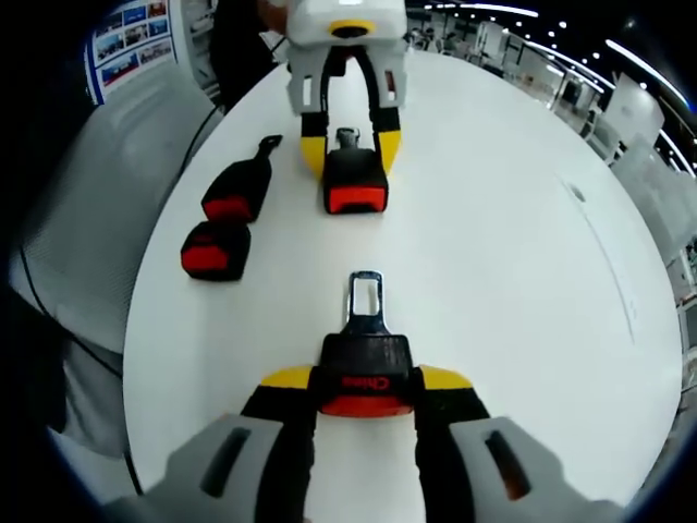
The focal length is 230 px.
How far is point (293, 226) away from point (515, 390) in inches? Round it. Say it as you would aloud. Eight inches.
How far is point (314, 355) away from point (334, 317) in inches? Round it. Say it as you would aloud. One inch.
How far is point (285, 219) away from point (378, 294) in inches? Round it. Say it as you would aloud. Four inches.
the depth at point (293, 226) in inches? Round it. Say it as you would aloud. Seven inches.
